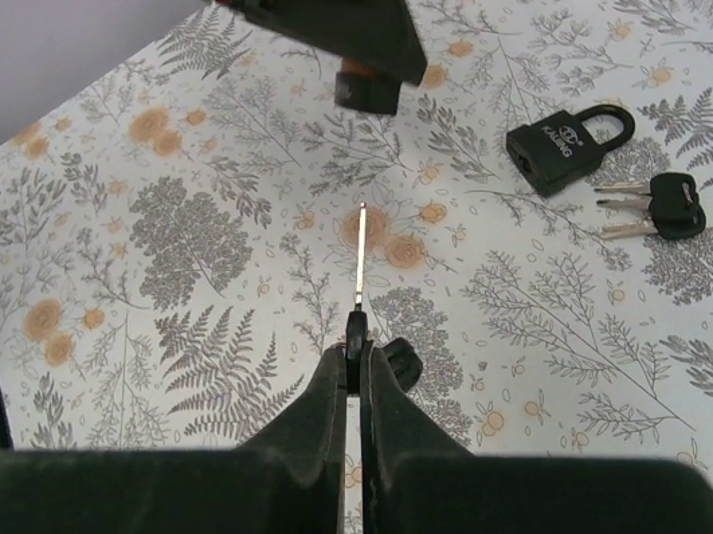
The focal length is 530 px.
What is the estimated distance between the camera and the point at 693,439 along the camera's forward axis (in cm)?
29.9

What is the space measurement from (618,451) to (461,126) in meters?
0.274

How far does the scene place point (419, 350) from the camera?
36.7 centimetres

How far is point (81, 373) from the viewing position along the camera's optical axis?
1.427ft

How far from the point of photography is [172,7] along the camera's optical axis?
64.8 centimetres

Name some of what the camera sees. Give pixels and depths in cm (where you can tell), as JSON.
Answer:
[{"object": "keys", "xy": [665, 205], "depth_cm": 34.7}, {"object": "black-headed key", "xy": [360, 254]}, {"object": "padlock", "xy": [571, 145], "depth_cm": 37.9}]

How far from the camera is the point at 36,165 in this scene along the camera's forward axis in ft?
1.879

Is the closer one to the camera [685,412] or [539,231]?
[685,412]

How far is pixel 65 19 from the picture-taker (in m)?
0.599

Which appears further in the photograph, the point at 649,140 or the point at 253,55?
the point at 253,55

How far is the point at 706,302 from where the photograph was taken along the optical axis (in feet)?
1.085

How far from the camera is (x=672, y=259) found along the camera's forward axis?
1.144 feet

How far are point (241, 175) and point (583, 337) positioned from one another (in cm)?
32.0

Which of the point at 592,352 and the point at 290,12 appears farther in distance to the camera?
the point at 592,352

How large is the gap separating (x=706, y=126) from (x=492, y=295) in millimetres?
203

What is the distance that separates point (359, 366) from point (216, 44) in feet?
1.791

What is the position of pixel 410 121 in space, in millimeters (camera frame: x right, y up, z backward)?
(46, 125, -461)

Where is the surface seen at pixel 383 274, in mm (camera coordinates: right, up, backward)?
(20, -6, -402)
